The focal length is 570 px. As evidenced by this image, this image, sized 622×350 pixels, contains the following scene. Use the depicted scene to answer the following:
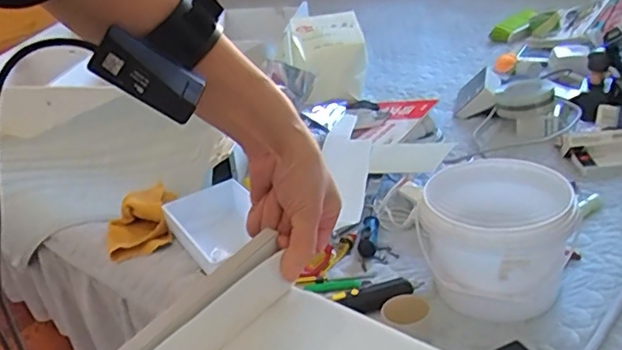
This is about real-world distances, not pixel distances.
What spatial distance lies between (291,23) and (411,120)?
47.7 centimetres

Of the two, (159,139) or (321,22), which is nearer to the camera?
(159,139)

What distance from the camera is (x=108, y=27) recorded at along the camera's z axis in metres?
0.366

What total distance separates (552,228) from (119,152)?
0.978 meters

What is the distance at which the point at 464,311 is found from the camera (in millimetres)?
825

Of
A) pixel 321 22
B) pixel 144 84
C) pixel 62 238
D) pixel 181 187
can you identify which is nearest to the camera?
pixel 144 84

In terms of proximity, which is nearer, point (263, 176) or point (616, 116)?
point (263, 176)

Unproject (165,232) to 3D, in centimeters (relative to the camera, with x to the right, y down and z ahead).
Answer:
(-26.0, 10.2, 102.3)

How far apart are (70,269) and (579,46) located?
4.279ft

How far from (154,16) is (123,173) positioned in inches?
37.29

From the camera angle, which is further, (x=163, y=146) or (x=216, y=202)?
(x=163, y=146)

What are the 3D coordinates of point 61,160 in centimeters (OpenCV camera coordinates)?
(-59.2, -3.5, 136.0)

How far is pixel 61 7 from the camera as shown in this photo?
1.204 feet

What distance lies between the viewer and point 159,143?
1287 mm

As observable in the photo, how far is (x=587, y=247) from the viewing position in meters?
0.886

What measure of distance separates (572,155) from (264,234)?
842 millimetres

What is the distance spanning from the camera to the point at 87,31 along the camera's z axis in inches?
14.59

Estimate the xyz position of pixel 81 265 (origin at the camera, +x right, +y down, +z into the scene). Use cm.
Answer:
(-42.7, 16.8, 106.5)

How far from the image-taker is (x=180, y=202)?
3.369 ft

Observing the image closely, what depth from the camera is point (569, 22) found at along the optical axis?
1.754m

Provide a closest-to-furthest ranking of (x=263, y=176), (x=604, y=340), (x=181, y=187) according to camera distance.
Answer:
(x=263, y=176) < (x=604, y=340) < (x=181, y=187)

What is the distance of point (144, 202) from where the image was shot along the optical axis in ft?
3.392

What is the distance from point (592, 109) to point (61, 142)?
122.2cm
